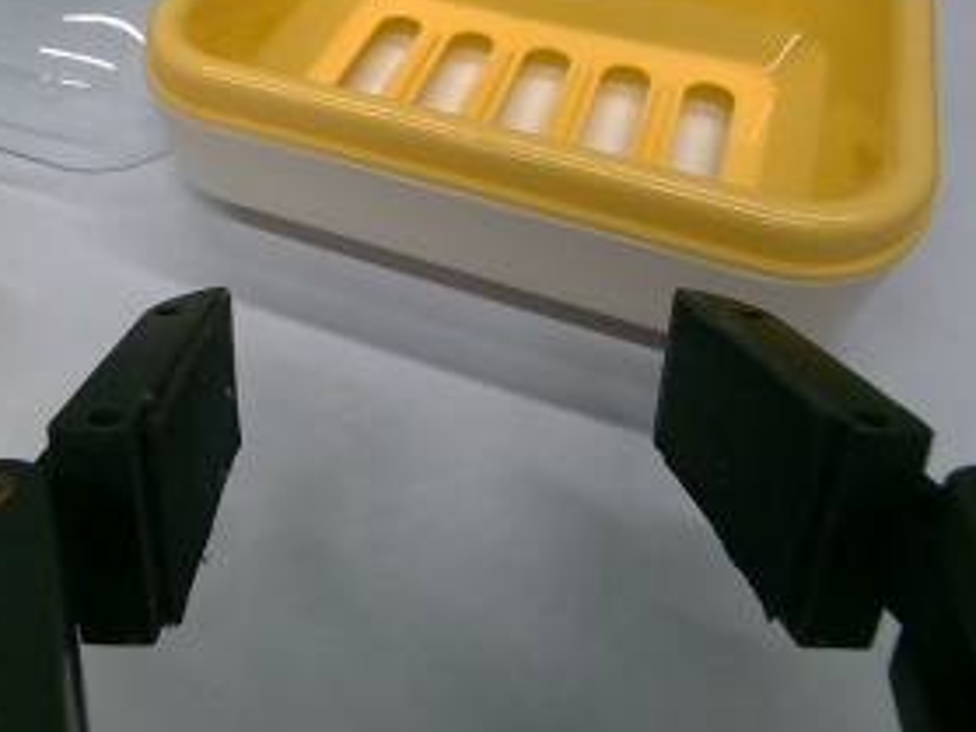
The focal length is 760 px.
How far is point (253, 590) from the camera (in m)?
0.110
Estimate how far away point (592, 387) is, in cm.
12.9
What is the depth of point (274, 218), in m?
0.153
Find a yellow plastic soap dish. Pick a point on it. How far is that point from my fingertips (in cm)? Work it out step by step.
Where the fingertips would meet: at (443, 359), depth ≈ 11.2 cm
Yellow plastic soap dish: at (582, 96), depth ≈ 16.2 cm
Forward = object depth − fingertip depth = 16.2 − 11.2 = 5.0 cm
Right of the fingertips ≈ 3.4 cm
Down from the fingertips ≈ -5.3 cm
Total distance = √(forward² + right² + down²) = √(5.0² + 3.4² + (-5.3)²) = 8.0 cm
